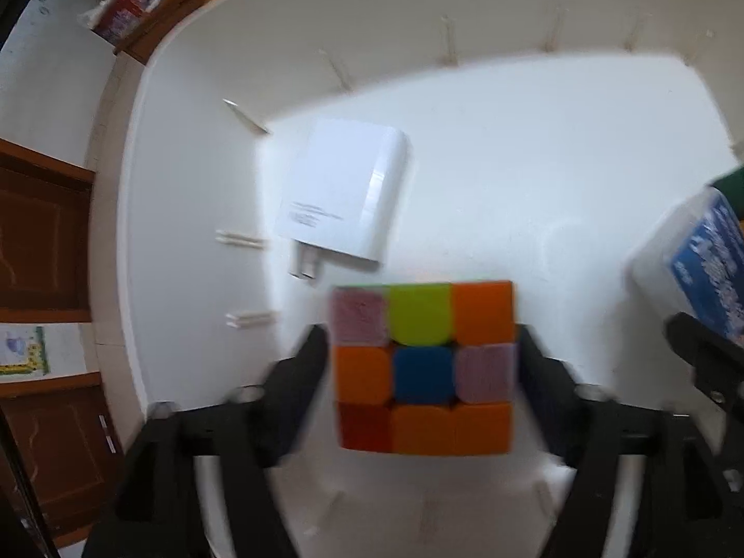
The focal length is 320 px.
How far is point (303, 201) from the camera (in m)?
0.125
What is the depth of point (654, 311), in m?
0.122
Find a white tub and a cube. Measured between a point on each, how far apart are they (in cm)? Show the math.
White tub: pixel (519, 31), depth ≈ 12.6 cm
Cube: pixel (423, 365), depth ≈ 8.5 cm
Offset across the image ≈ 14.9 cm
Depth offset = 12.6 - 8.5 = 4.1 cm
Total distance = sqrt(offset across the image^2 + depth offset^2) = sqrt(14.9^2 + 4.1^2) = 15.5 cm
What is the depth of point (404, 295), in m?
0.088
